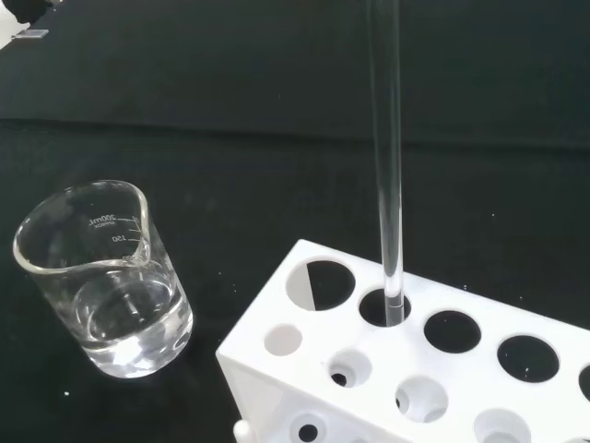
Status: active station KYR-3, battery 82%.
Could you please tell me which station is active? KYR-3
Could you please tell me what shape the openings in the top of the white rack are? Round
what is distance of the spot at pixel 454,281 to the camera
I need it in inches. 13.8
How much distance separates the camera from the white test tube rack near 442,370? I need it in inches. 8.3
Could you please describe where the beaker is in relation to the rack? The beaker is next to the rack, on its left.
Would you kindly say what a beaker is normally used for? Holding and mixing liquids
